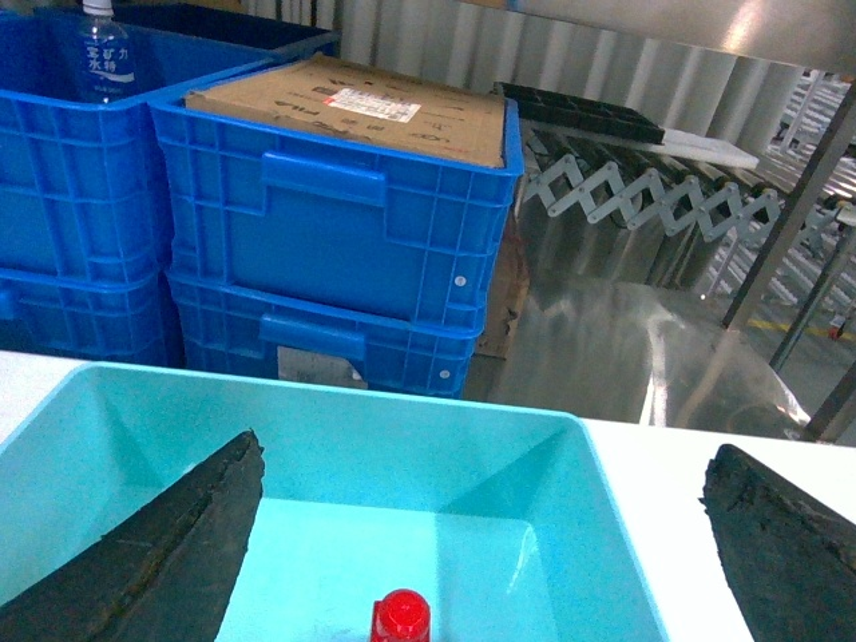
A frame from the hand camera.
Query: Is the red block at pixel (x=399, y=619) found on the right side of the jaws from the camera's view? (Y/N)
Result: N
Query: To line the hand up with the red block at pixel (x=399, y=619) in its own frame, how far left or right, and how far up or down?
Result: Move the gripper 0.029 metres to the left and 0.188 metres down.
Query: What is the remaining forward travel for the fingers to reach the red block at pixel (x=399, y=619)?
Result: 0.083 metres more.
